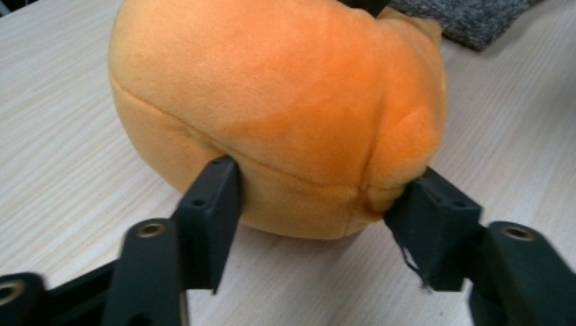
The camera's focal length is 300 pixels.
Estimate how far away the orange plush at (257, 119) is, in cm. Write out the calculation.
Real size ≈ 10.2 cm
Endpoints: (121, 119), (443, 119)
Size in pixels = 443 − 121 = 322 px
Distance = focal length × real size ÷ size in pixels = 300 × 10.2 ÷ 322 = 9.5 cm
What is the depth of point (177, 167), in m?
0.100
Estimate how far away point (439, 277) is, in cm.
7.5
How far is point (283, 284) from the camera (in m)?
0.131
